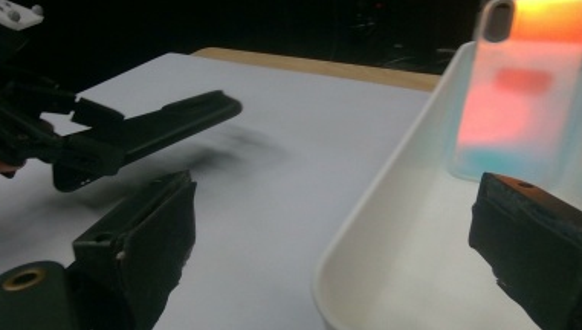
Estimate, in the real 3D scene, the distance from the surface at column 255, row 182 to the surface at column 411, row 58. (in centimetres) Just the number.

190.4

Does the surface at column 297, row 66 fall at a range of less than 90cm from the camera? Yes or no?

Yes

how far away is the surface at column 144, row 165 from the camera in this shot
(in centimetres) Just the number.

36.4

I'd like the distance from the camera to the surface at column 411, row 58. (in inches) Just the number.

76.6

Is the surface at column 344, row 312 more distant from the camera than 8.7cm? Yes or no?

Yes

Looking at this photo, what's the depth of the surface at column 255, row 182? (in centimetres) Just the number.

31.6

